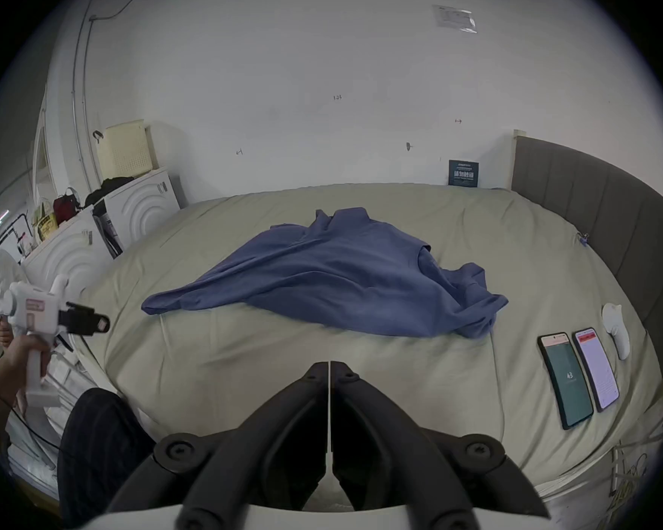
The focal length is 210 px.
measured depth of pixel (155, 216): 108.8 cm
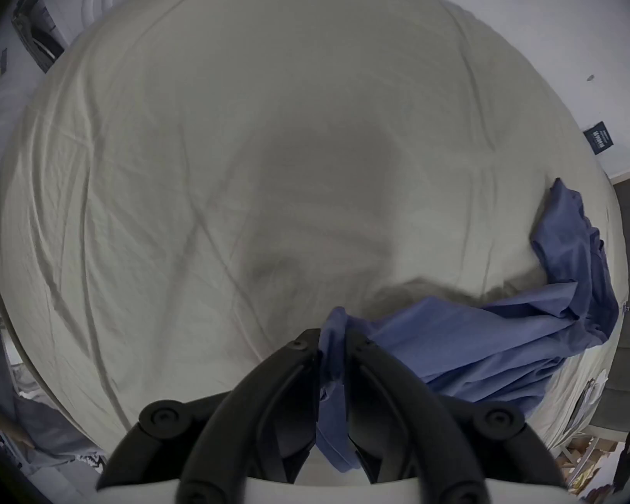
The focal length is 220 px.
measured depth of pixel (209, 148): 13.2 cm
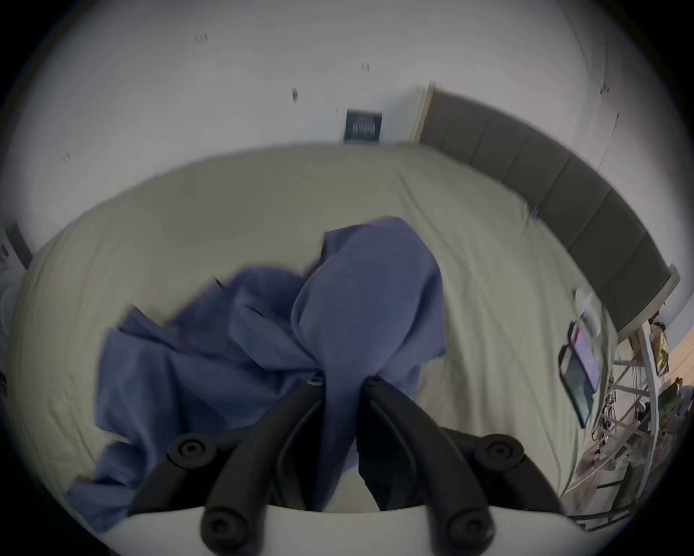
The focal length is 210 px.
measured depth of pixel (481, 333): 16.9 cm
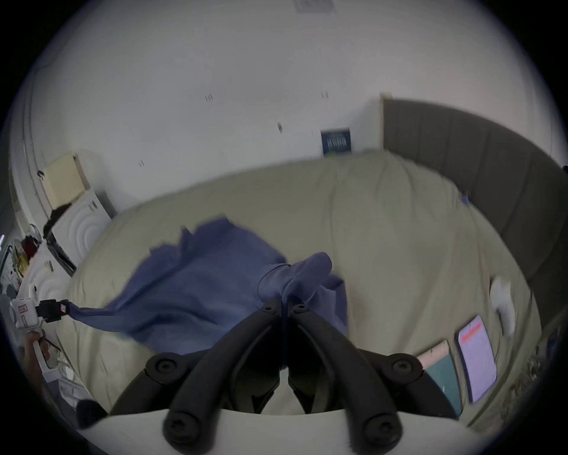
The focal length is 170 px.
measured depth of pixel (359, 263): 29.2 cm
